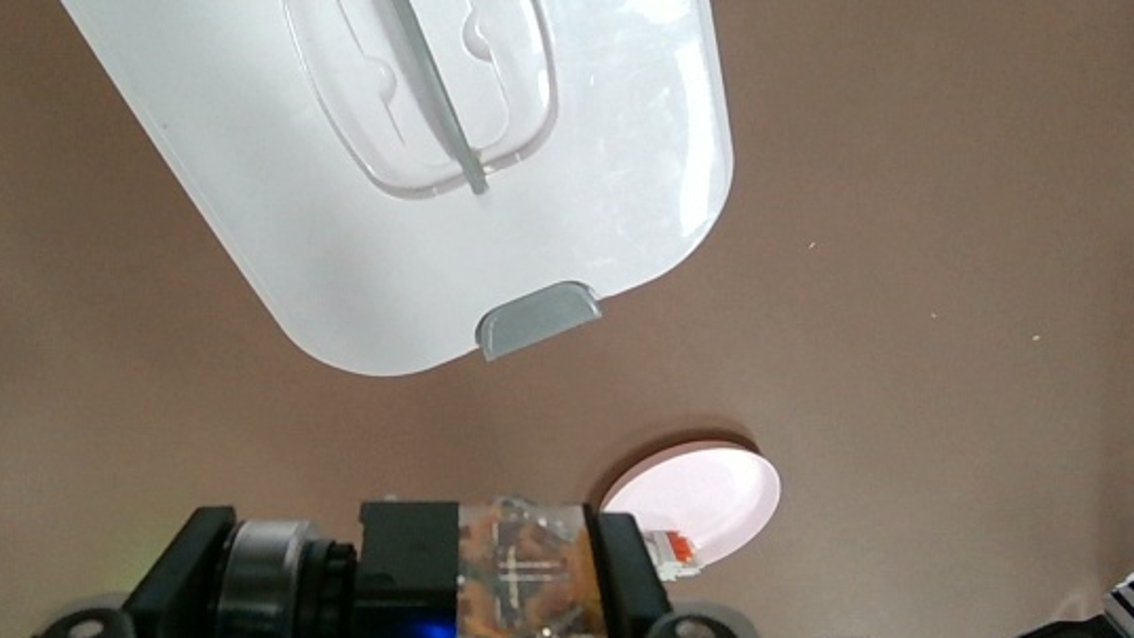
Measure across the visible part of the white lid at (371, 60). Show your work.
True span ≈ 25.7 cm
Endpoints: (100, 60), (716, 60)
Span in the image = 716 - 100 = 616 px
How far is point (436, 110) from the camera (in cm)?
34.7
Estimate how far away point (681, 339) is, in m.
0.677
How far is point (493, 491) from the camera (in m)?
0.747
